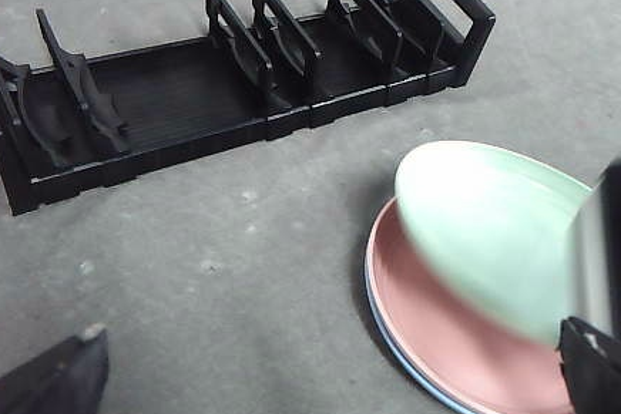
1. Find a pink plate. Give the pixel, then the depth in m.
(440,329), 0.439m
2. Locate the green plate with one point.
(496,228)
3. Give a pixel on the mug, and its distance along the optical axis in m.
No mug visible
